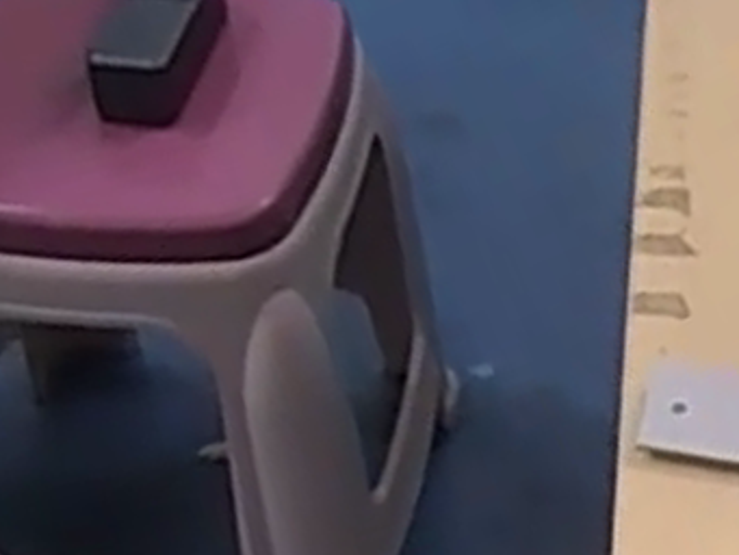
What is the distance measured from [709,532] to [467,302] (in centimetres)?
137.1

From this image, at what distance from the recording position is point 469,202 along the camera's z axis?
5.837 ft

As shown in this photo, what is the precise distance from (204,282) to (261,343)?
0.054 meters

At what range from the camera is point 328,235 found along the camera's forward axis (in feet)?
3.477

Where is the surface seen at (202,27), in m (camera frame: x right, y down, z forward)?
(-0.105, -0.160, 1.061)

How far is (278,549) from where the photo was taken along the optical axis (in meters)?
1.185

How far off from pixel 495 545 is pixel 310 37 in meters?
0.511

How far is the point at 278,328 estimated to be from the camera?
1.085m

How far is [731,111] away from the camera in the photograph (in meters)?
0.602

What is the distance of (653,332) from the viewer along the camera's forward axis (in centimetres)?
52.2

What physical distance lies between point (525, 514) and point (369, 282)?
24.8 cm

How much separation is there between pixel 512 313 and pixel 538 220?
11.2 centimetres

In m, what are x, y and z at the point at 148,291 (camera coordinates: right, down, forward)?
(-0.137, 0.008, 1.070)

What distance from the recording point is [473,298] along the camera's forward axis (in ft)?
6.016

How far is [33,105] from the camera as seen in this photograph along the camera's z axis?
4.013 feet

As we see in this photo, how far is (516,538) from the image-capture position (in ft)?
4.759

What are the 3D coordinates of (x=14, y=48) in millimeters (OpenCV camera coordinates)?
(-259, -170, 1251)
